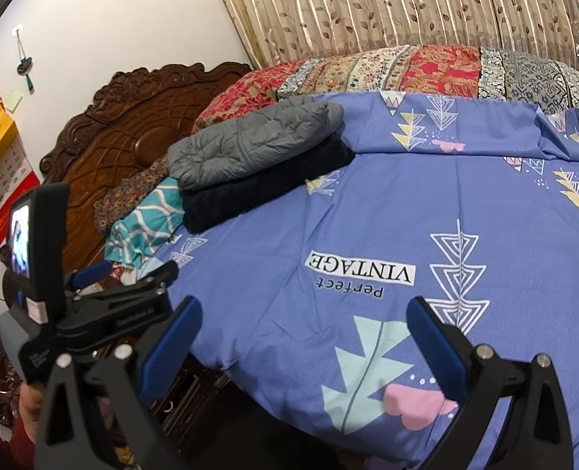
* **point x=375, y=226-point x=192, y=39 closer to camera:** point x=375, y=226
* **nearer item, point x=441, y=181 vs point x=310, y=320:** point x=310, y=320
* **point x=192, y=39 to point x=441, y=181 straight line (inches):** 57
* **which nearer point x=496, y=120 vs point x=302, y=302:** point x=302, y=302
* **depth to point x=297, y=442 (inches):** 10
